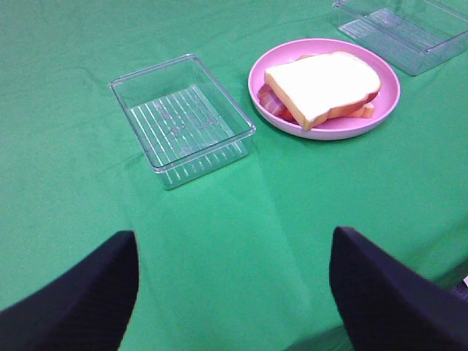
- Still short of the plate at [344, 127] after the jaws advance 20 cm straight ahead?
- yes
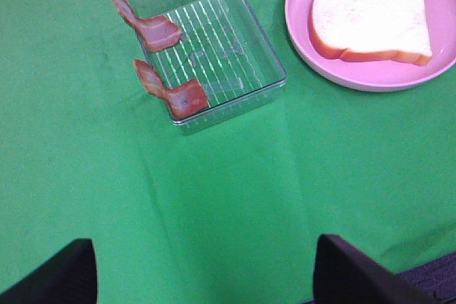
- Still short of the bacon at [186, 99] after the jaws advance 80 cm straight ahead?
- no
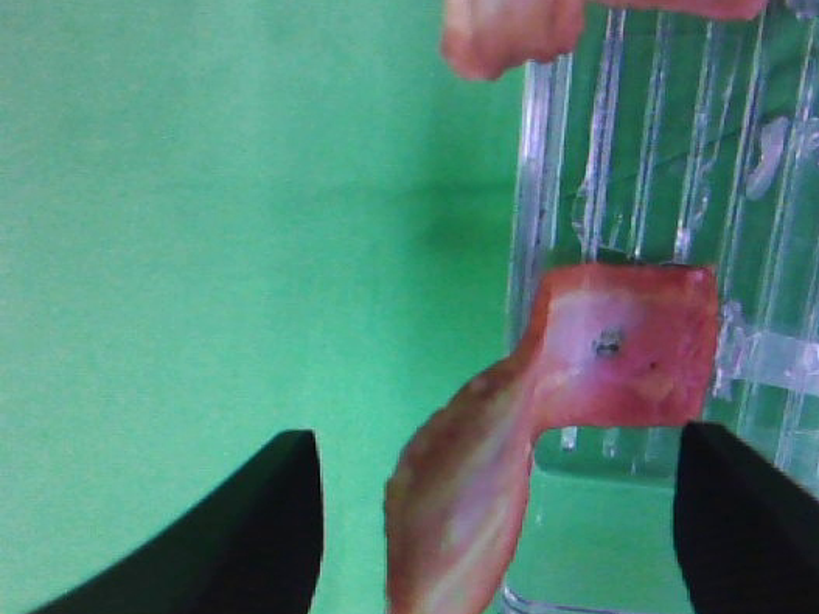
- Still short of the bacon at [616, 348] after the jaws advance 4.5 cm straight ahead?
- yes
